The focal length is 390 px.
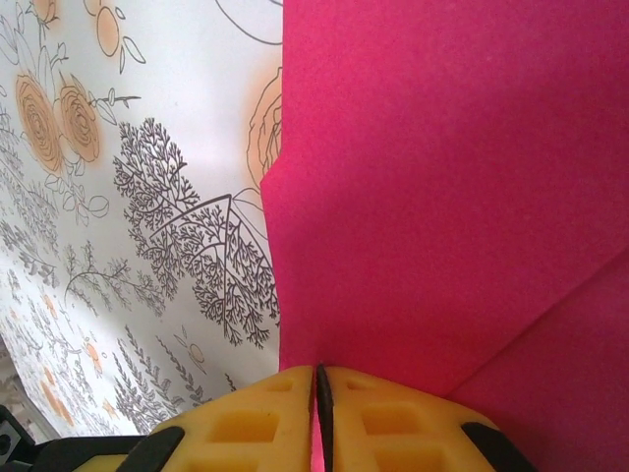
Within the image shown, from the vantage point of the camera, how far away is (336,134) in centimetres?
6.8

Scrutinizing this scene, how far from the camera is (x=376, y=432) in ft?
0.232

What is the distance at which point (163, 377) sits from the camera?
6.38 inches

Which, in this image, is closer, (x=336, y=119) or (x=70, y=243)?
(x=336, y=119)

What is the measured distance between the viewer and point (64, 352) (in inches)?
10.58

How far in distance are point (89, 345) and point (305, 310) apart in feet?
0.623

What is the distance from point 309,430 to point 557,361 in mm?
40

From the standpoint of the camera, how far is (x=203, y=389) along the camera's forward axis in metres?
0.140

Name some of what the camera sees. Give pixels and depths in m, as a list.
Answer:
- paper (443, 197): 0.059 m

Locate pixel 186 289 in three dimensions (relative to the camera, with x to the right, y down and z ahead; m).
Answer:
(-0.042, 0.017, 0.123)

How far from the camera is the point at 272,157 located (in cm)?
8.1

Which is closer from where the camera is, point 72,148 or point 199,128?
point 199,128

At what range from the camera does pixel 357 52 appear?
0.198 ft

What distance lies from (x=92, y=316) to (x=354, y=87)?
193 millimetres

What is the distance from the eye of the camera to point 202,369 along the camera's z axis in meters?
0.135

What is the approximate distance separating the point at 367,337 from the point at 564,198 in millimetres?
44

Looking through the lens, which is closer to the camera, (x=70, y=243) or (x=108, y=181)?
(x=108, y=181)

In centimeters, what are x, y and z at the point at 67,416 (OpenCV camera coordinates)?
(-22.8, 16.5, 34.6)
